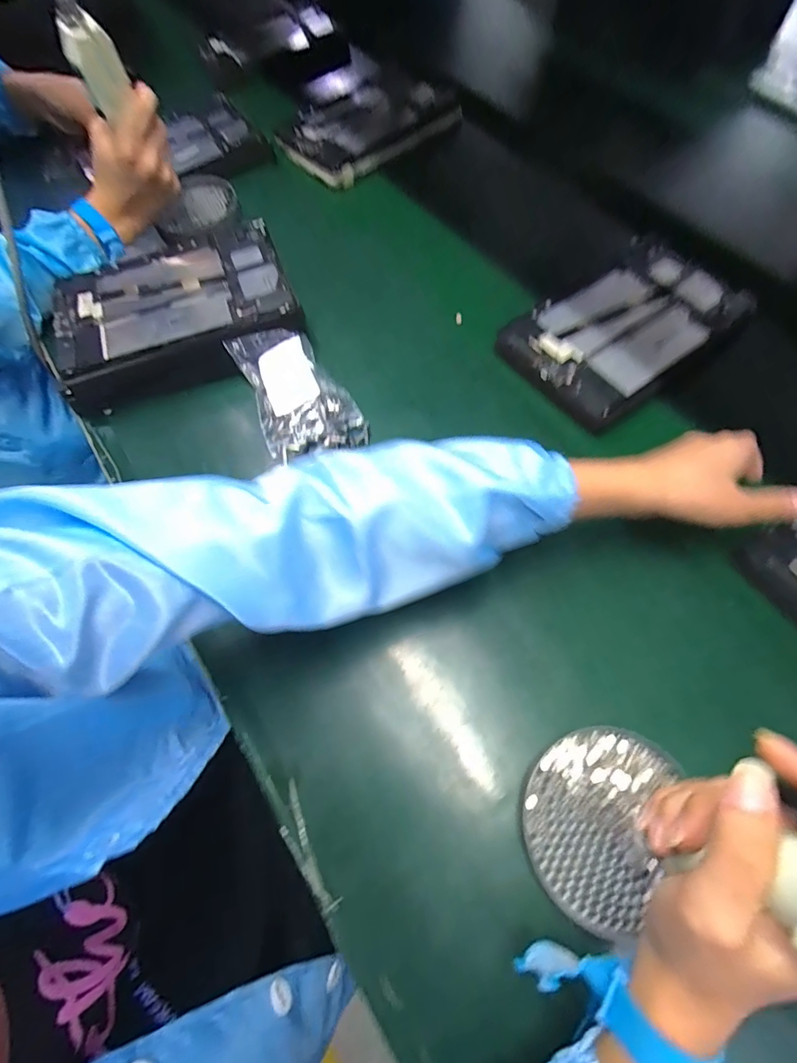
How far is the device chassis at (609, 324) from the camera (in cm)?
50.1
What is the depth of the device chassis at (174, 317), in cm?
51.8
